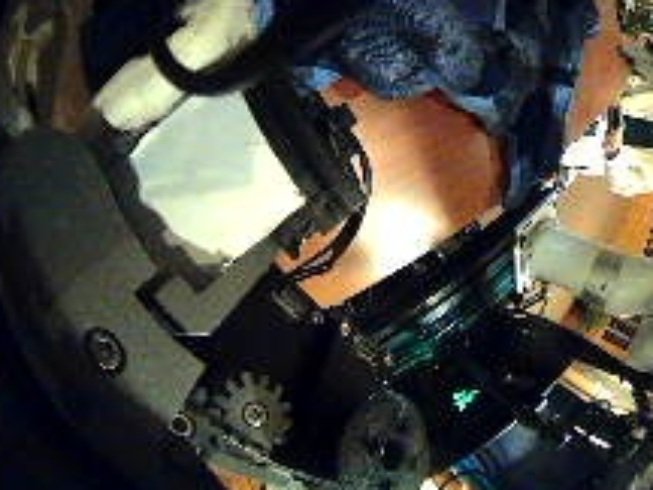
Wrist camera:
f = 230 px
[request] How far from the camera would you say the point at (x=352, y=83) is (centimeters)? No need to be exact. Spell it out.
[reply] eleven centimetres
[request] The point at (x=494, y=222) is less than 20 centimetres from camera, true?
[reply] nope
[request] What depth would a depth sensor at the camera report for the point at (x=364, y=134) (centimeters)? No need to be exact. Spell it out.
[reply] twelve centimetres
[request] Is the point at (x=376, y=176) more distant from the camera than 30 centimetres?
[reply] nope
